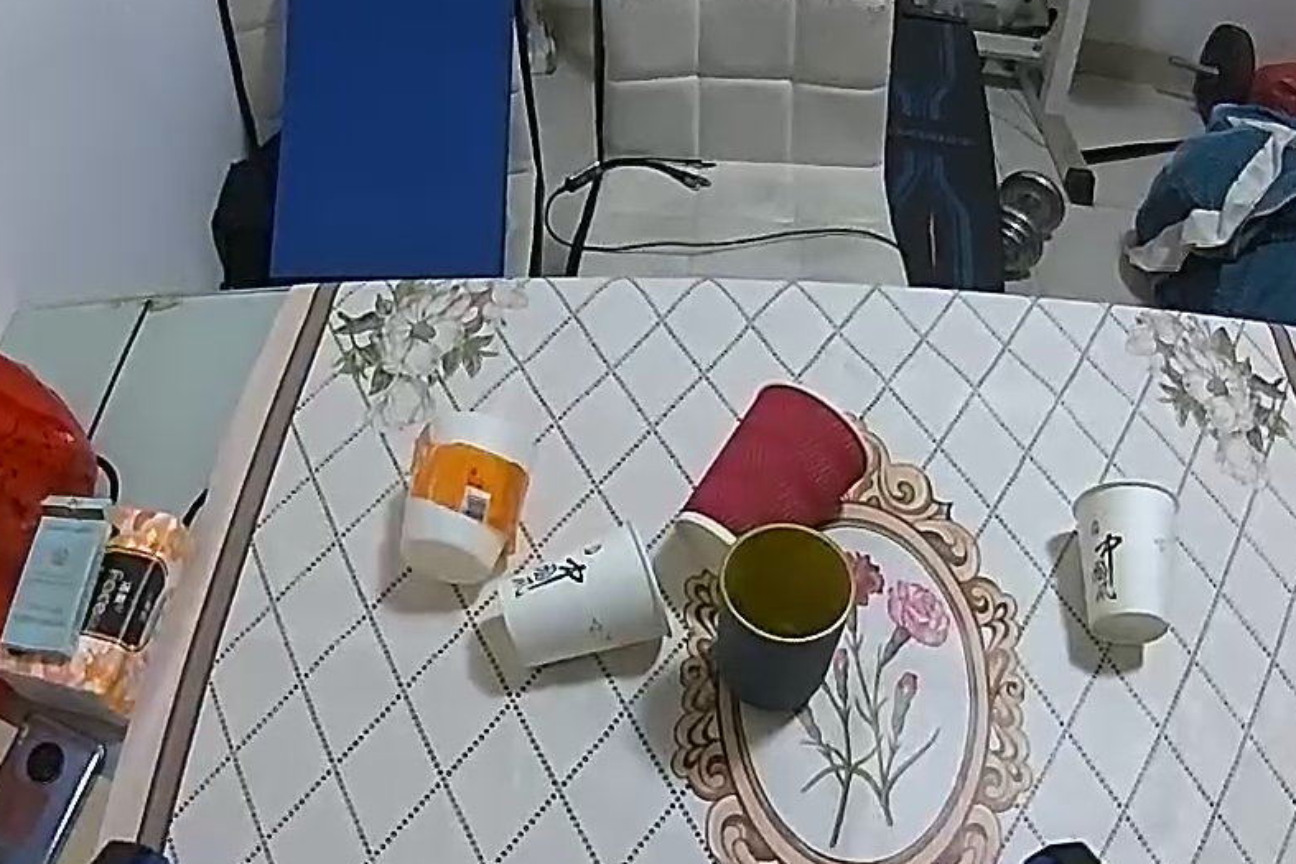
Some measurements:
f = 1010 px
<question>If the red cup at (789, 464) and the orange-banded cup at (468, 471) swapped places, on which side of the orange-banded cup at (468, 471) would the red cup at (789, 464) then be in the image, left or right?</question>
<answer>Left</answer>
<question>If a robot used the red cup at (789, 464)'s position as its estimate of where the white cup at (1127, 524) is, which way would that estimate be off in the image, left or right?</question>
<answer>Left</answer>
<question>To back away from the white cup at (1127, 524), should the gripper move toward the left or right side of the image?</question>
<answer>Left</answer>
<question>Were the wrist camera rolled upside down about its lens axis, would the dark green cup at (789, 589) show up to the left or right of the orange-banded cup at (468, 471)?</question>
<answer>Left</answer>
